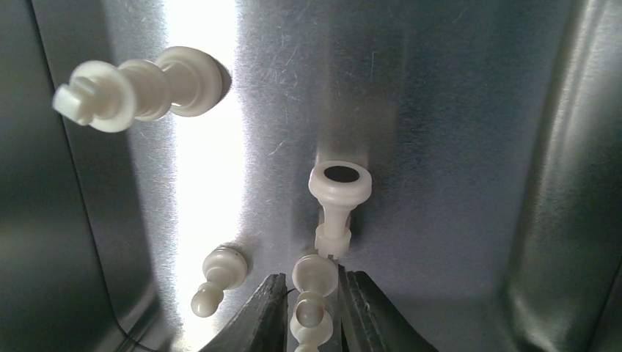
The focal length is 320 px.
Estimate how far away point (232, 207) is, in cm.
10.7
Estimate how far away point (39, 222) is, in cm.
9.8
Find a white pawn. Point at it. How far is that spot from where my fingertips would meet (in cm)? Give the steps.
Where the fingertips would meet: at (318, 290), depth ≈ 9.5 cm
White pawn: at (225, 268), depth ≈ 10.8 cm
Ahead = object depth − fingertip depth = 10.8 − 9.5 = 1.3 cm
Right of the fingertips ≈ -3.2 cm
Down from the fingertips ≈ -0.3 cm
Straight-line distance = √(ahead² + right² + down²) = √(1.3² + (-3.2)² + (-0.3)²) = 3.5 cm
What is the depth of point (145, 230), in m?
0.114
